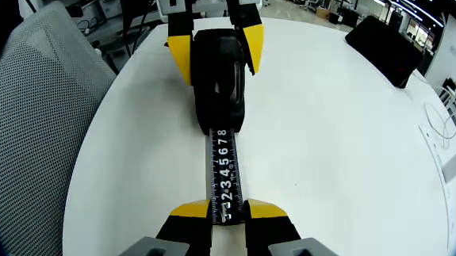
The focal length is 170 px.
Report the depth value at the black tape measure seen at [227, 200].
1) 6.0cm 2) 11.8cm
2
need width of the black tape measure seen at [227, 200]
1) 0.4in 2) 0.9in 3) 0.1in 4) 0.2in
2
